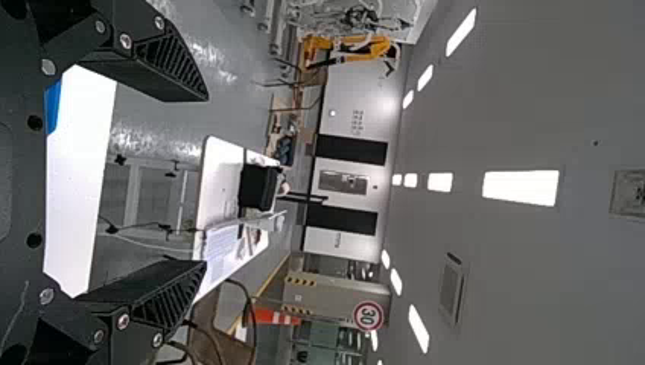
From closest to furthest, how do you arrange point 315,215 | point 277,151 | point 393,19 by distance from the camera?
point 393,19 < point 277,151 < point 315,215

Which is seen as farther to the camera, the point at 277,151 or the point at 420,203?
the point at 420,203

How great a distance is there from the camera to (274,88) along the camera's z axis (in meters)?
4.728

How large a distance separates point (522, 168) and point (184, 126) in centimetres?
281.7

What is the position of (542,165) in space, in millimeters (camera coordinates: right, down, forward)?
(1729, -126, 2579)

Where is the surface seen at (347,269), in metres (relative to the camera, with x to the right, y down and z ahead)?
(0.621, 2.274, 8.396)

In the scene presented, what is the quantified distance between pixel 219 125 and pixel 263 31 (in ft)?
5.268

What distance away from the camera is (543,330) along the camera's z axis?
2307 millimetres

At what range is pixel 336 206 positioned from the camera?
795.5 cm

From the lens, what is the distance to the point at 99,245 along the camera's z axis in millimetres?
1711

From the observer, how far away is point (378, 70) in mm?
7833

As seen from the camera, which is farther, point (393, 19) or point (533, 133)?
point (393, 19)

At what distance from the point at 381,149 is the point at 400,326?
12.753 ft

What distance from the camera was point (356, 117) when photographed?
7.841 metres

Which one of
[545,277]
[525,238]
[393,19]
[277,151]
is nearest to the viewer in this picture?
[545,277]

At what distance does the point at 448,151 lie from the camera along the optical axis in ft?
16.056

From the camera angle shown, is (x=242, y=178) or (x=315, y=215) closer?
(x=242, y=178)

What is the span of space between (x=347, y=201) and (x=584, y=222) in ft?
19.576

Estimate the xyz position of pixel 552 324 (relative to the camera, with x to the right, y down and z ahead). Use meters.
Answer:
(1.567, 0.983, 2.225)

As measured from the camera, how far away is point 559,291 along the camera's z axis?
7.227 ft

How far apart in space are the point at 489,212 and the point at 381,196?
4.588 meters

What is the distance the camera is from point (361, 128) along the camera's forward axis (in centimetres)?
785.0

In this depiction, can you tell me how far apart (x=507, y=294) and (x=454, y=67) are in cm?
360.4
